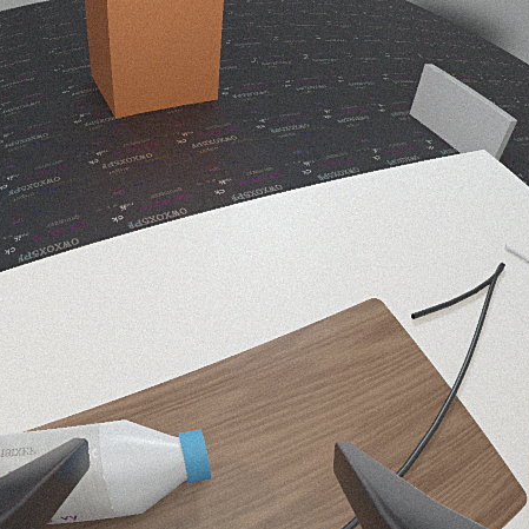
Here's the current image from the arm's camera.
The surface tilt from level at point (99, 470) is 17°.
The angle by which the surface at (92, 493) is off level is 41°.
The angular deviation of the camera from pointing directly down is 44°.
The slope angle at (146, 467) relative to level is 35°.
